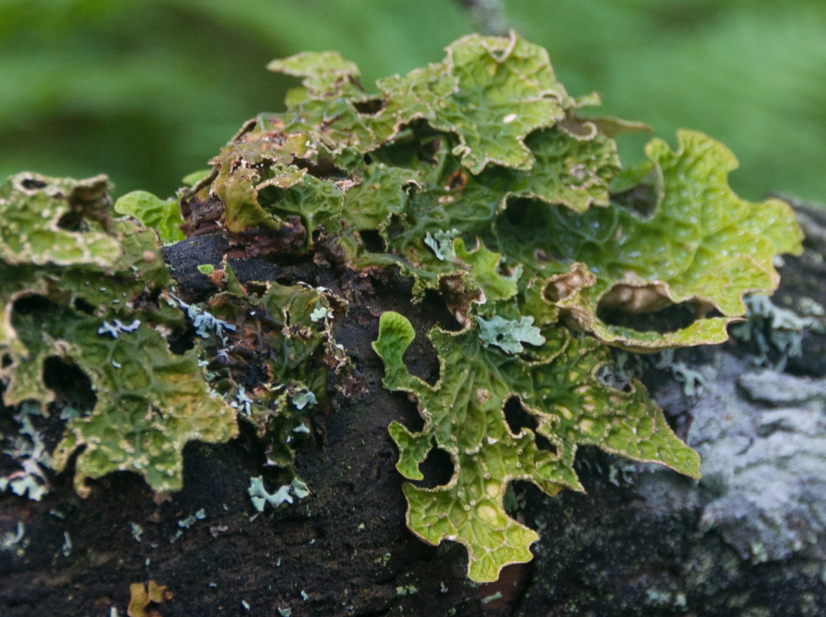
### How far does the green foliose lichen seen at column 428, row 218 extend at its longest?
A. 29.2 centimetres
B. 13.5 centimetres
B

### What is the depth value of the green foliose lichen seen at column 428, row 218?
A. 38.3 centimetres
B. 17.9 centimetres
B

